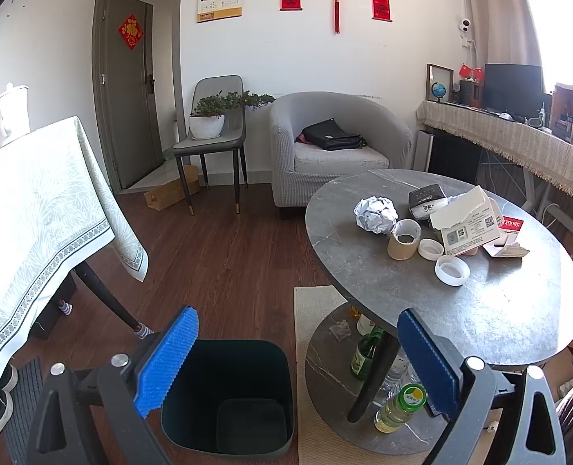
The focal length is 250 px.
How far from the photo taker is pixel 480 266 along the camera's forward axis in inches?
9.09

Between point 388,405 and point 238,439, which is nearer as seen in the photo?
point 388,405

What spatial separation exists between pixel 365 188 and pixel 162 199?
1506 millimetres

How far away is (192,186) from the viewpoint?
5.640 ft

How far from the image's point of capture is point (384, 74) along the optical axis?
4.597ft

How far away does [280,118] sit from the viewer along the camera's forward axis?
1077 millimetres

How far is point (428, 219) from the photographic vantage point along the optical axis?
29.9 cm

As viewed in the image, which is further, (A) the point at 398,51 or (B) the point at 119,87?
(B) the point at 119,87

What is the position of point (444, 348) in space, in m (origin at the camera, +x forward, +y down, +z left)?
(0.069, 0.041, -0.056)

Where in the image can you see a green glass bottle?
(363, 355)

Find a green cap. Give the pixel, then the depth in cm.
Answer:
(413, 395), 29.7 cm

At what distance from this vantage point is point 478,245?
0.690 feet

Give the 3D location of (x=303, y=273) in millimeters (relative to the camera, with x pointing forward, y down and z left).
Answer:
(1008, 165, -67)

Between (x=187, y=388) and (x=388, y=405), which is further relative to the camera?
(x=187, y=388)

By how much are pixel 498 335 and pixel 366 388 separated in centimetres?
22.4

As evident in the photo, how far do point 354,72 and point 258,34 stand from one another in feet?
2.31

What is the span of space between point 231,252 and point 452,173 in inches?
60.95

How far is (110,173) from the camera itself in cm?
183.4

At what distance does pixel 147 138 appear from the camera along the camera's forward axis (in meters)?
2.26

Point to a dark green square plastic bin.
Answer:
(232, 400)
